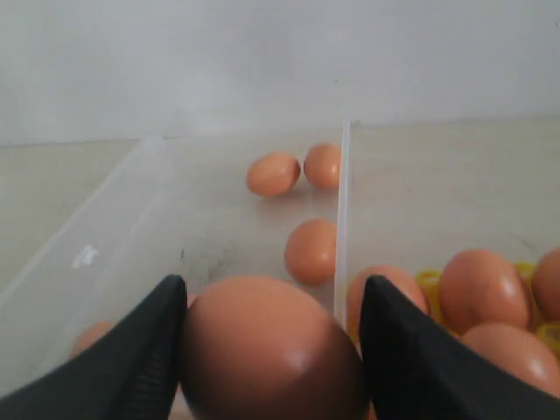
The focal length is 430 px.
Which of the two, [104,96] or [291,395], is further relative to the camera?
[104,96]

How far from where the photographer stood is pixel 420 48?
0.462m

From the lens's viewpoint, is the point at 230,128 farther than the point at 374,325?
Yes

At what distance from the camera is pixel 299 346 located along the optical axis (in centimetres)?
9.3

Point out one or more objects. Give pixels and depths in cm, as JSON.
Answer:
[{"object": "brown egg", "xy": [270, 351], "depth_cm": 9.1}, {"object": "tray", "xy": [428, 281], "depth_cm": 24.8}]

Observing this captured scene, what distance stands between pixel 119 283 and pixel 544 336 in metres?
0.328

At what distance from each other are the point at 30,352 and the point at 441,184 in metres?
0.382

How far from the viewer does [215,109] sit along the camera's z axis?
0.609m

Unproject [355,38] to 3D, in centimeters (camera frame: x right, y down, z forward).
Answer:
(8.5, -16.9, 47.8)

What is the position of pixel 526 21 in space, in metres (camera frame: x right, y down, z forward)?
(0.235, -0.162, 0.413)

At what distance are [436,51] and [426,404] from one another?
0.450m

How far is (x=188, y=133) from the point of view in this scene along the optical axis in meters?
0.653

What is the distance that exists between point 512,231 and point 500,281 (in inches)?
5.57

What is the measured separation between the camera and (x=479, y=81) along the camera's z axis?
463mm

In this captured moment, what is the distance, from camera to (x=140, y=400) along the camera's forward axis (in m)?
0.078

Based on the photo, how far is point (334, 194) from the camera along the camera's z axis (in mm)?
437

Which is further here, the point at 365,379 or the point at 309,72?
the point at 309,72

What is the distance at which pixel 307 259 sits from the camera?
293 mm
